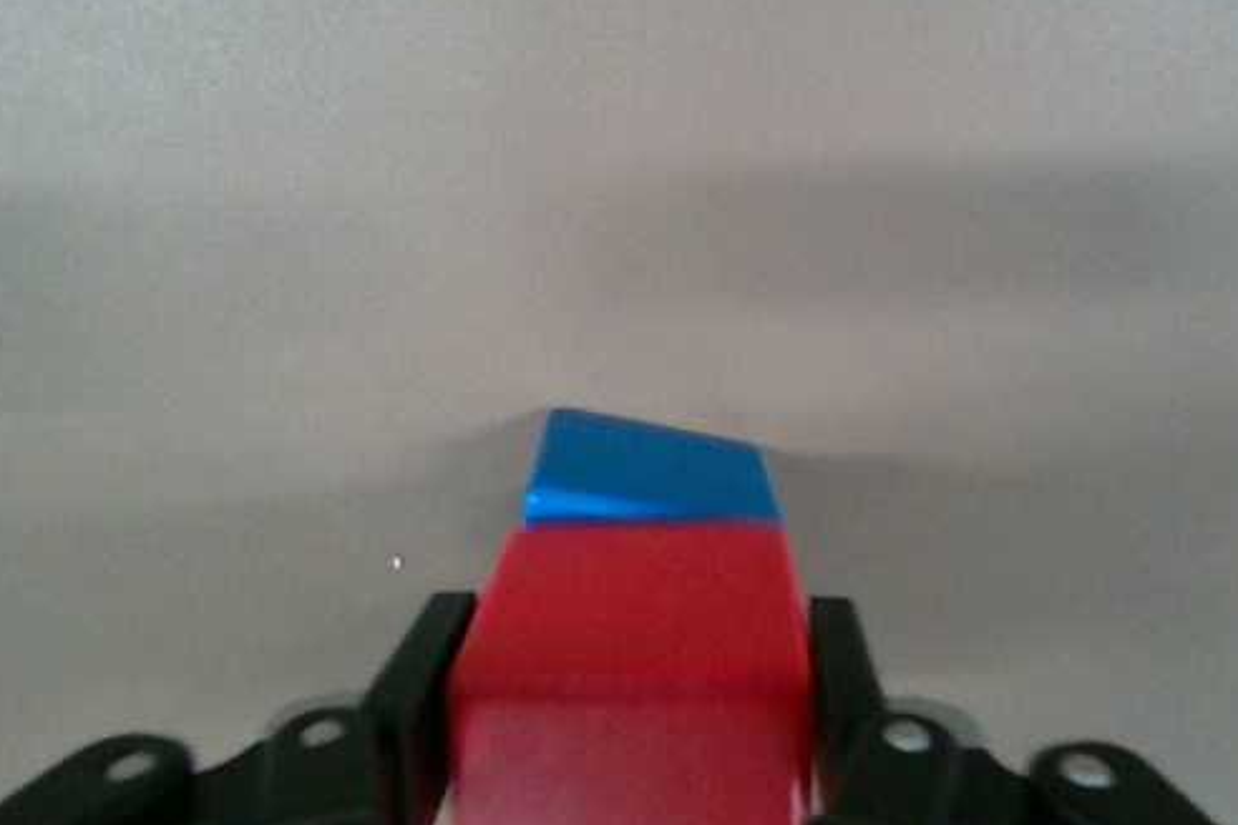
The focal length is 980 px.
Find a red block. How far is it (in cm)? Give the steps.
Location: (632, 713)
Opposite edges: (449, 709), (808, 709)
Span in the image = 808 - 449 = 359 px
Actual span: about 4.7 cm
Depth = focal length * actual span / span in the image = 980 * 4.7 / 359 = 12.8 cm
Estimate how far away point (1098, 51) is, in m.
0.21
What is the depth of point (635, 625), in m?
0.14
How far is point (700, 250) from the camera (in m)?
0.21
